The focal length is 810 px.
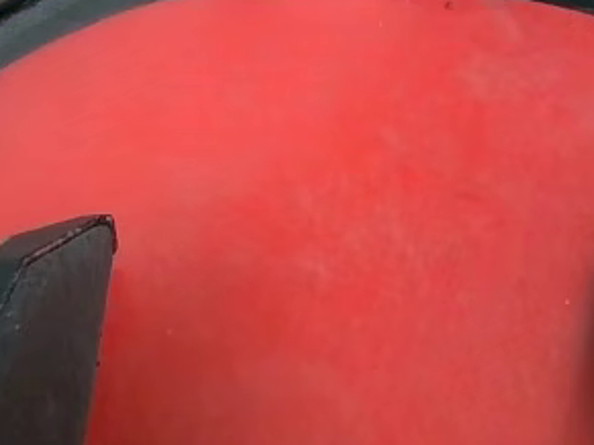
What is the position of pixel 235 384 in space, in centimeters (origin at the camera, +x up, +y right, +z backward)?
(-2.0, -0.7, -10.3)

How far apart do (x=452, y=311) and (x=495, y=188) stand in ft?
0.069

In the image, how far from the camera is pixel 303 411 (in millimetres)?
101

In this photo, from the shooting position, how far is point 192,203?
119mm

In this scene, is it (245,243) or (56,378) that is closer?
(56,378)

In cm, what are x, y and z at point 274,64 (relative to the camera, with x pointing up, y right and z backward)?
(2.7, -0.4, -13.5)

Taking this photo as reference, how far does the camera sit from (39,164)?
127 millimetres

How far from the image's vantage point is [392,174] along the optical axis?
0.392 feet

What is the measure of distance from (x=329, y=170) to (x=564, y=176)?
0.113 ft

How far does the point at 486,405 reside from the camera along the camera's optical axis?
3.87 inches

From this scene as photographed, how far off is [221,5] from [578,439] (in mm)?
93

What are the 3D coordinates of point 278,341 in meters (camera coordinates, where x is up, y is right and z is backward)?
(-0.015, -0.002, -0.106)

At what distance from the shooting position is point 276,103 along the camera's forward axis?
0.130m

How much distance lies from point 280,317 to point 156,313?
17 mm

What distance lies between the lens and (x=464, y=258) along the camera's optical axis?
0.362 feet

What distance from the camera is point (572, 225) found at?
0.367 ft

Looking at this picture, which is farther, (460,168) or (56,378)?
(460,168)

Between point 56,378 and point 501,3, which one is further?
point 501,3

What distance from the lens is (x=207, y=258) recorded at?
0.114 metres

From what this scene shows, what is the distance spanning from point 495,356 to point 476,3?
6.6 cm
